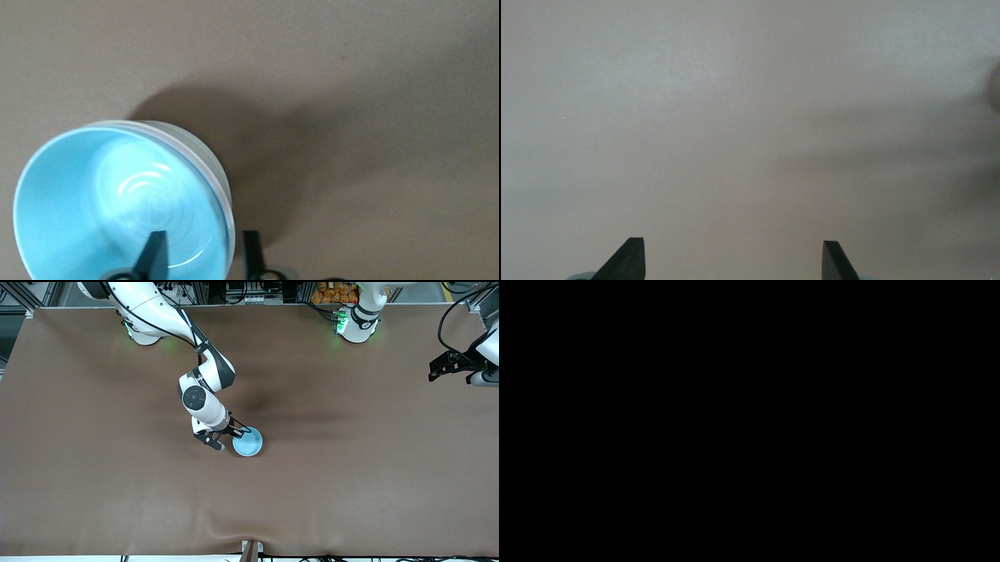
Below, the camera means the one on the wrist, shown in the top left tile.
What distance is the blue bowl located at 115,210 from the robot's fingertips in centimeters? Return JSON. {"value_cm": 8}
